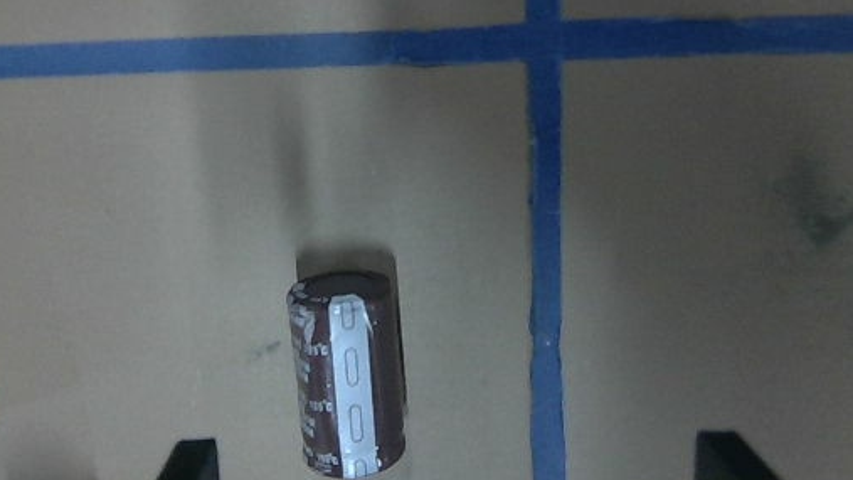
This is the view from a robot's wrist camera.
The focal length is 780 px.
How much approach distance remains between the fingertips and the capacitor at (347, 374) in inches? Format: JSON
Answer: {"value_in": 1.9}
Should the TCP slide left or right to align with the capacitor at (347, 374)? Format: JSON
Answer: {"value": "left"}
